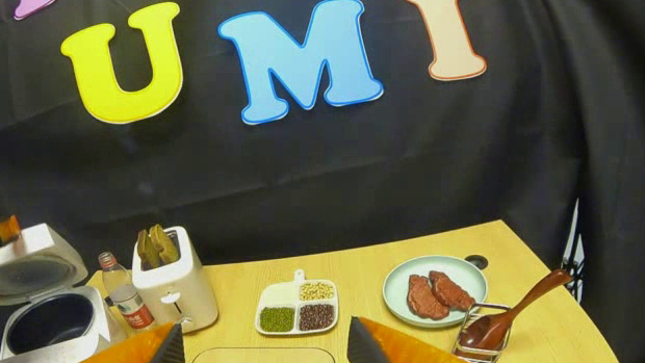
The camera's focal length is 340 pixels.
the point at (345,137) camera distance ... 792 mm
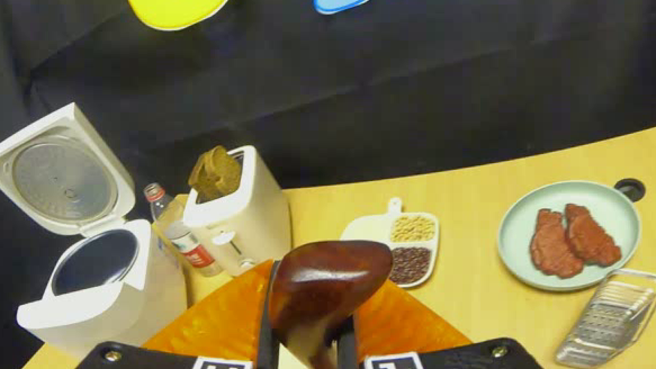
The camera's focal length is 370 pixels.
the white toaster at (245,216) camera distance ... 513 mm
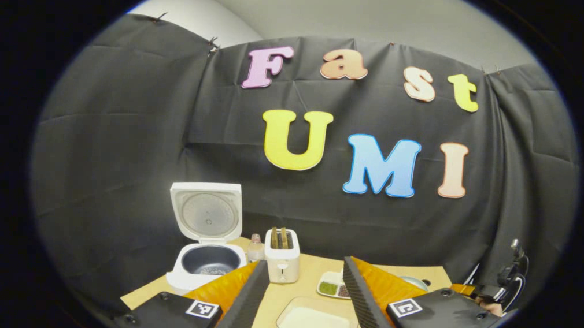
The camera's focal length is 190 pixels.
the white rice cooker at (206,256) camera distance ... 585 mm
